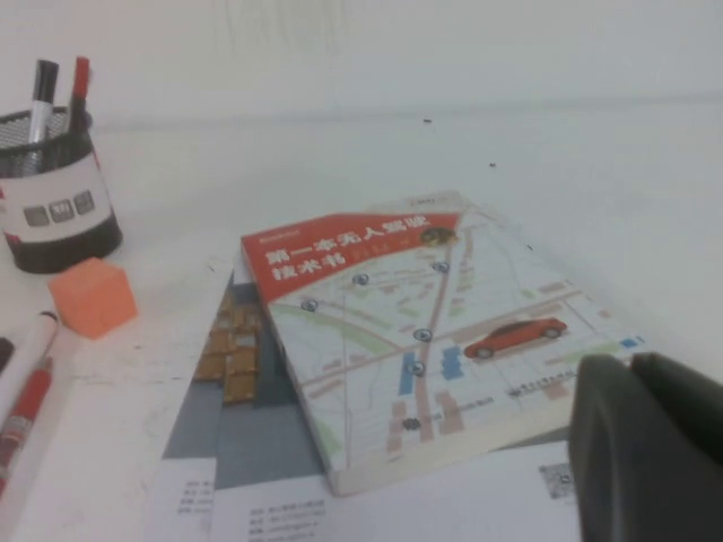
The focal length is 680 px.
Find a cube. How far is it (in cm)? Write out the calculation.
Pixel: (94, 299)
Opposite edges: (59, 315), (126, 281)
Size in the image = √((126 − 59)² + (315 − 281)²) = 75 px
True size ≈ 4.7 cm
Distance from the camera = focal length × true size / size in the image = 680 × 4.7 / 75 = 42.6 cm
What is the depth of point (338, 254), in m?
0.501
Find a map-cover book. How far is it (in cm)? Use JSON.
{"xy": [433, 339], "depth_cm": 39.6}
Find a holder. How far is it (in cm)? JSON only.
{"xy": [59, 223], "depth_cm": 53.3}
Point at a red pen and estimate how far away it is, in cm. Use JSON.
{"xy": [38, 390], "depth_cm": 39.6}
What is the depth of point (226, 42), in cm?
84.3
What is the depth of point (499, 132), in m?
0.801
